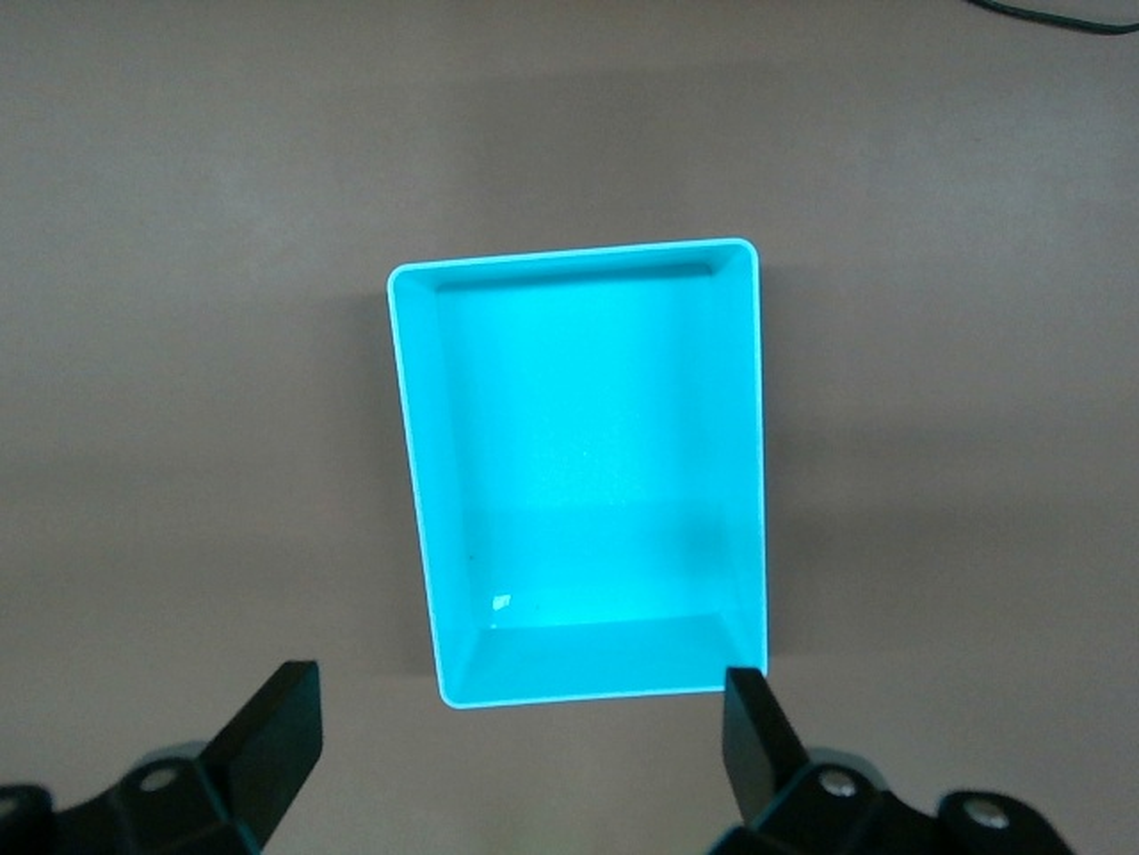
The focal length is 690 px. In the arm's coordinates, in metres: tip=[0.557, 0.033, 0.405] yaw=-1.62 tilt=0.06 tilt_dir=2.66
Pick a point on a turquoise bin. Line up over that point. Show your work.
Turquoise bin: at (579, 387)
Going straight down, the gripper lands at: (567, 420)
Offset right in the picture ≈ 0.010 m
Offset up in the picture ≈ 0.027 m
Picture right, in the arm's axes = (cos(yaw), sin(yaw)) = (cos(-1.62), sin(-1.62)) = (-0.049, -0.999)
Picture up, in the arm's axes = (-sin(yaw), cos(yaw)) = (0.999, -0.049)
Move = offset right * picture right + offset up * picture up = 0.010 * (-0.049, -0.999) + 0.027 * (0.999, -0.049) = (0.026, -0.011) m
Goal = tip + move = (0.557, 0.033) + (0.026, -0.011) = (0.583, 0.022) m
Distance to move = sqrt(0.026^2 + (-0.011)^2) = 0.028 m
Lined up before moving (within 0.02 m)? 0.028 >= 0.02, so no
